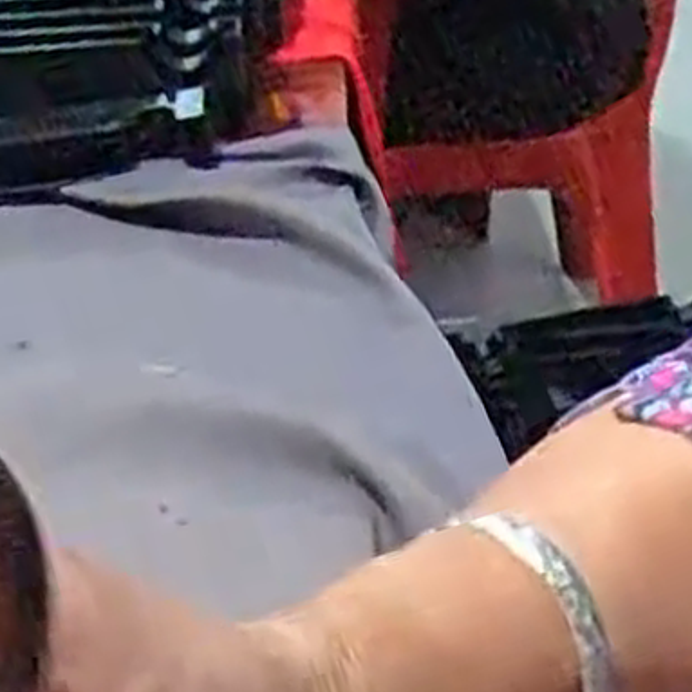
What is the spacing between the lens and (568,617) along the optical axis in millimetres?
237

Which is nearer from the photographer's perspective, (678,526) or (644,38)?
(678,526)

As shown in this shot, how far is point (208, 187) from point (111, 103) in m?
0.07

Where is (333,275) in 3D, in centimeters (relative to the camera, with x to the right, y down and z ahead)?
(-0.5, -2.7, 50.5)

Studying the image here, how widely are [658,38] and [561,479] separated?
921mm

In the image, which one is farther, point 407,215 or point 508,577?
point 407,215

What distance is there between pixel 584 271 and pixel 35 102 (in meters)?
0.95

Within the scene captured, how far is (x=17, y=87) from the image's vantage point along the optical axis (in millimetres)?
561

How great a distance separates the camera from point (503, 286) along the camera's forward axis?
1379 mm

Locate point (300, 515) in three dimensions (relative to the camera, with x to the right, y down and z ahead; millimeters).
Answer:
(-13, 50, 387)

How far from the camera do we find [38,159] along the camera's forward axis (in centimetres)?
55.8

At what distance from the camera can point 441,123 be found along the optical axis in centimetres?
104.9

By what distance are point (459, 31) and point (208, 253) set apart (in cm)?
51.1

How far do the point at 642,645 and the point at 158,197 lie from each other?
318 mm

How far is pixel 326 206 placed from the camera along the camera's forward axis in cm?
54.4

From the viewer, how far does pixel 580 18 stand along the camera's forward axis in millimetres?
1032

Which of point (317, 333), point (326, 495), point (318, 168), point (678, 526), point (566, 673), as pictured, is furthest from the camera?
point (318, 168)

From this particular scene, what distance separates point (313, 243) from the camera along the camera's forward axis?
1.704ft

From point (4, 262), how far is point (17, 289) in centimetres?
2.2

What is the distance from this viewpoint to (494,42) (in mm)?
995

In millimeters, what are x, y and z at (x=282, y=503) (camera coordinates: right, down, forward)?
(-19, 47, 390)

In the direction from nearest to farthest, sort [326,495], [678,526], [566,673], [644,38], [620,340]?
[566,673] → [678,526] → [326,495] → [620,340] → [644,38]

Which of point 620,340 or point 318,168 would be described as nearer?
point 318,168
